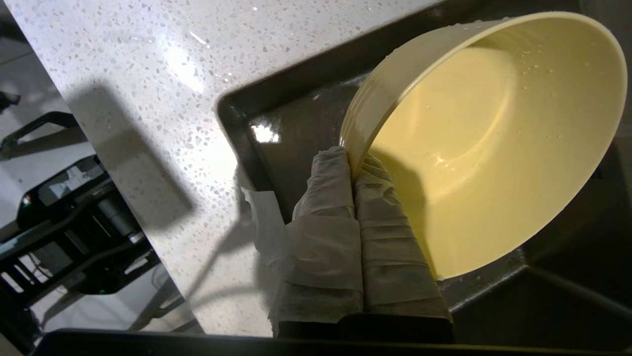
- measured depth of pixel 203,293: 27.2 cm
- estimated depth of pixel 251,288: 28.0 cm
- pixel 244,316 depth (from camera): 27.9 cm
